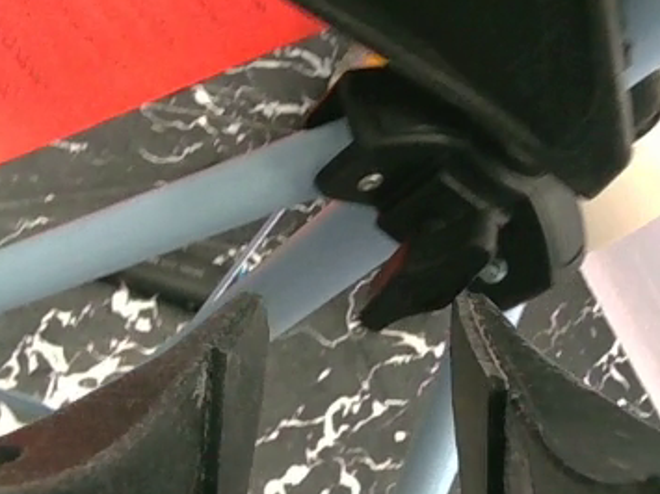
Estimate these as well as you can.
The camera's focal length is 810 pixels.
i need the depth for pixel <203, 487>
I'd estimate 11.7 centimeters.
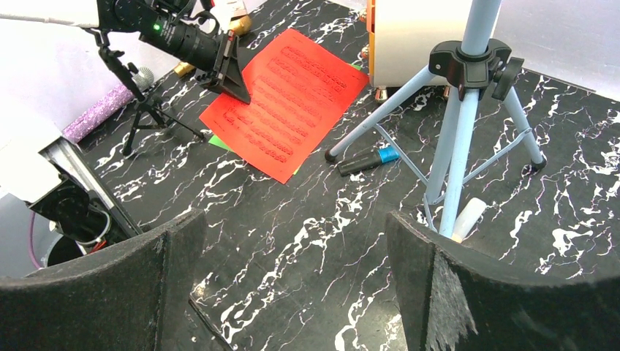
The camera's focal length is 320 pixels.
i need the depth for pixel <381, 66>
I'd estimate 50.3 centimeters.
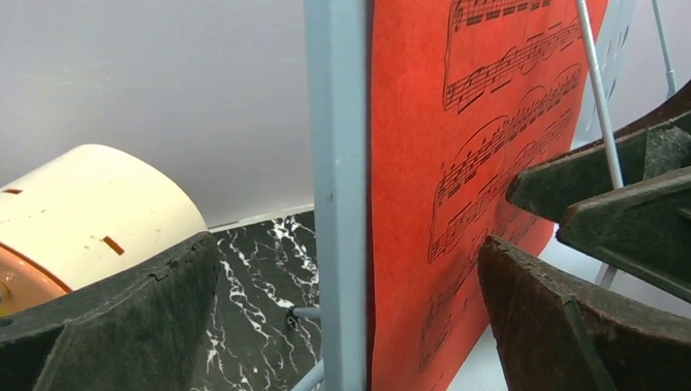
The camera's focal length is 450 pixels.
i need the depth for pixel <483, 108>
I'd estimate 12.7 centimeters.
